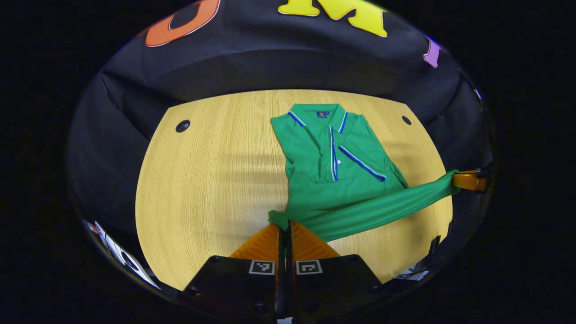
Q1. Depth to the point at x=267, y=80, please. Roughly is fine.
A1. about 0.38 m

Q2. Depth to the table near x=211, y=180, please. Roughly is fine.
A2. about 0.29 m

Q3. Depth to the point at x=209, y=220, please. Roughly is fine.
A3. about 0.24 m

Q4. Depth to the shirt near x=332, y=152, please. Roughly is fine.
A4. about 0.32 m

